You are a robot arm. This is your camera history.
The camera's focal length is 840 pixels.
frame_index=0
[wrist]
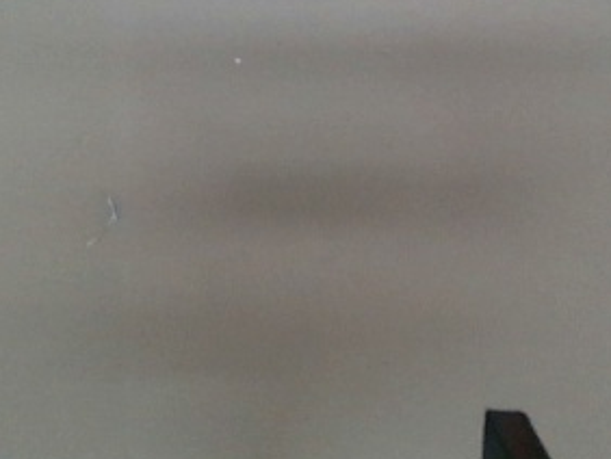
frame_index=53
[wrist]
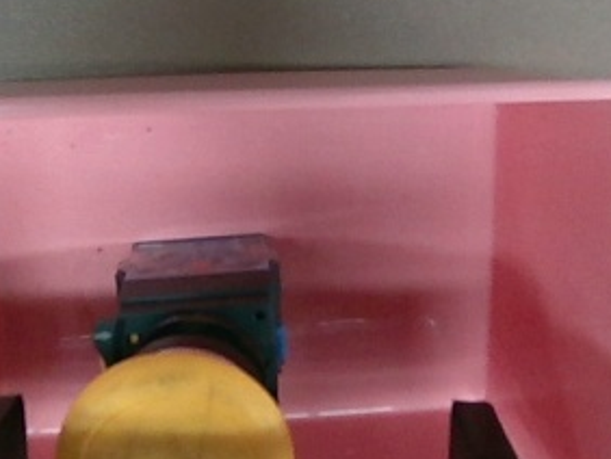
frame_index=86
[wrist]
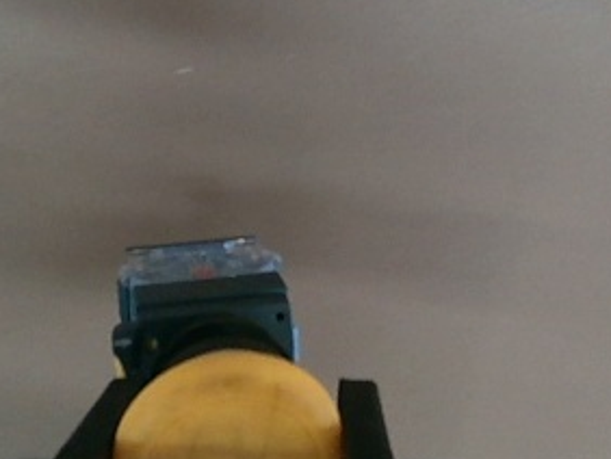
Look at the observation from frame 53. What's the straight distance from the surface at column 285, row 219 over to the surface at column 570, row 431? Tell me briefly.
My estimate is 81mm.
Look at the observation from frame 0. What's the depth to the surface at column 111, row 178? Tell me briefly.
Estimated at 577mm.
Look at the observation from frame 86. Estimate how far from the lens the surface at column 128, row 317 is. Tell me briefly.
Estimated at 182mm.
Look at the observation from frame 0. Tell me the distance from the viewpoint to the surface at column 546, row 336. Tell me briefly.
617mm or so.
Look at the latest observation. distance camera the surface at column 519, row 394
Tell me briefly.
Approximately 314mm.
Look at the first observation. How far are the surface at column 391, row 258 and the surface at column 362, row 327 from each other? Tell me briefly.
Around 57mm, point to point.
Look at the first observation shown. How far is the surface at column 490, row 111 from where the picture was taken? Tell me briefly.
Close to 555mm.
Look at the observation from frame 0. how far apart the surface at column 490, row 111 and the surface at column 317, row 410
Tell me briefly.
About 257mm, straight-line.
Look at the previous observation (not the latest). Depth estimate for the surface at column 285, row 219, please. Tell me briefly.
That's 212mm.
